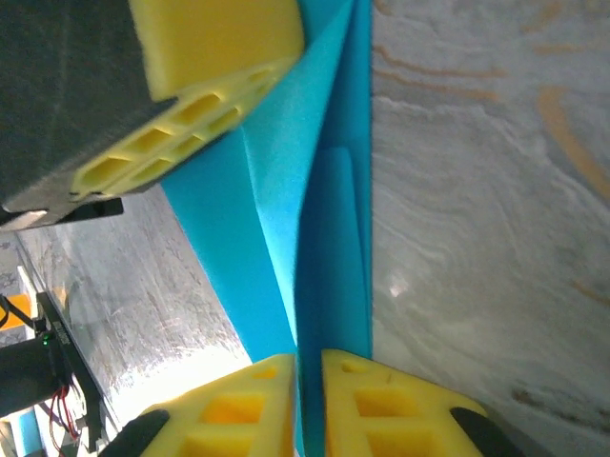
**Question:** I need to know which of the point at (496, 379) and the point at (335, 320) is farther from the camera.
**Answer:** point at (335, 320)

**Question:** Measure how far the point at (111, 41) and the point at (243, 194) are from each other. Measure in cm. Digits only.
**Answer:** 5.5

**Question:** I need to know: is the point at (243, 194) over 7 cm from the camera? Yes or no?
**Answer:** yes

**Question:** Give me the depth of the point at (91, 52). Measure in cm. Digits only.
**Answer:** 6.4

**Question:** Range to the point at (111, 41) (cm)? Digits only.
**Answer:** 6.4

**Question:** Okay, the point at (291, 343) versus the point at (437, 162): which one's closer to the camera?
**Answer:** point at (437, 162)

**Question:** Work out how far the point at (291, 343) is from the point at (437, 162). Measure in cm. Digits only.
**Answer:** 6.5

